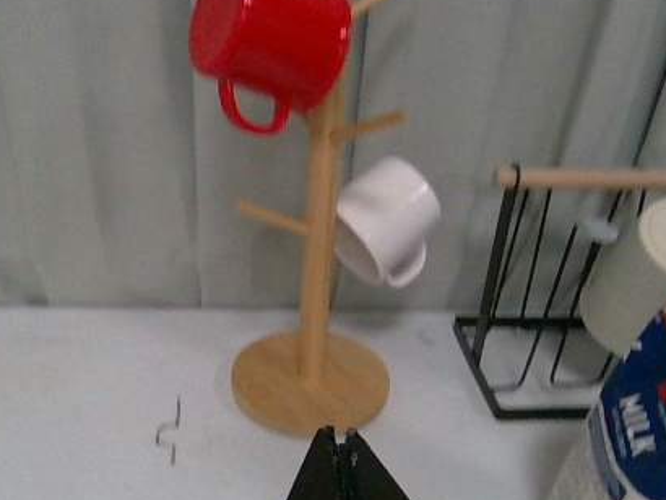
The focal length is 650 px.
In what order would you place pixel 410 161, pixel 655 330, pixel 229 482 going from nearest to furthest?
pixel 655 330
pixel 229 482
pixel 410 161

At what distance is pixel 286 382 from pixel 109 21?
0.295 meters

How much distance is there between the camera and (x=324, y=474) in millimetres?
84

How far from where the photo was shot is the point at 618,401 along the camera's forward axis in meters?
0.338

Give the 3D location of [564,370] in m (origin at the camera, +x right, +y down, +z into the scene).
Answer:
(0.193, 0.102, 0.559)

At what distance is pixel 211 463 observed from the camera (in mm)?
437

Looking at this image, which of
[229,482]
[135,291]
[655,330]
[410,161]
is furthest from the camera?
[135,291]

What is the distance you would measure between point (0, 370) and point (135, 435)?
0.480ft

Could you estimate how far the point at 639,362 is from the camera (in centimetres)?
34.8

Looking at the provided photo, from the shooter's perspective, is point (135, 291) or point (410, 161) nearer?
point (410, 161)

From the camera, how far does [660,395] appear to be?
326 millimetres

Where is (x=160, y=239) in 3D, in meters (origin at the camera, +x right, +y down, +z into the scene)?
(-0.150, -0.009, 0.554)

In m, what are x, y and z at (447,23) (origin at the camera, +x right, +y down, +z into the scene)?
(0.079, -0.159, 0.477)

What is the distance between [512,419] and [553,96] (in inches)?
9.93

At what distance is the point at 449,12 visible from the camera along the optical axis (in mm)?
473

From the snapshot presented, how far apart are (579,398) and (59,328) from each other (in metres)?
0.449

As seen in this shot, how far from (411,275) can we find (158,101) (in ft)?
0.770

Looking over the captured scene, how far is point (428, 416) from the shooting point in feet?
1.643

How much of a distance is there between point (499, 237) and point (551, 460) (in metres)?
0.166

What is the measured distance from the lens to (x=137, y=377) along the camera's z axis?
0.514 m

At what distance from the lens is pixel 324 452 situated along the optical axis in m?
0.089

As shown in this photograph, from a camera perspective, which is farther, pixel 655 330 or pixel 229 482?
pixel 229 482

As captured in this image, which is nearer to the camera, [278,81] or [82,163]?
[278,81]
